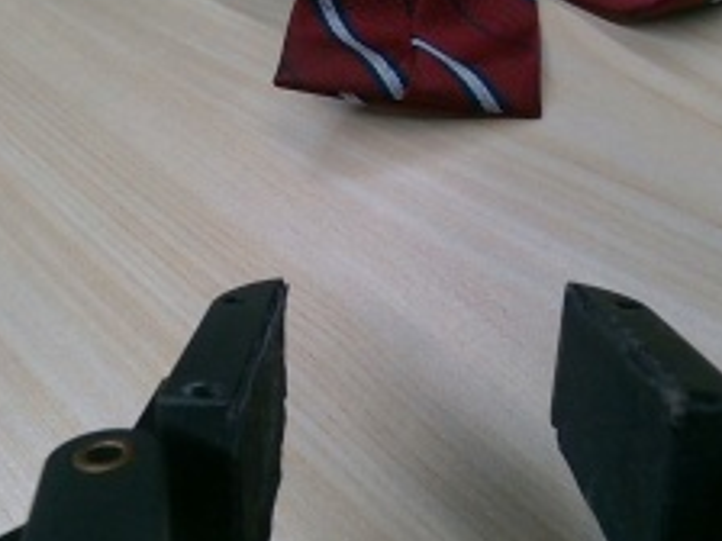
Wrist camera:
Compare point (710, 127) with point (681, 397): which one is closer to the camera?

point (681, 397)

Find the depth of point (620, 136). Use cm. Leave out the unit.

16

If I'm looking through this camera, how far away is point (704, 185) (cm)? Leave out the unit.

15

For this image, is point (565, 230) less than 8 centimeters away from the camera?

nope

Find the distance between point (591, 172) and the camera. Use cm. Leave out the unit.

16

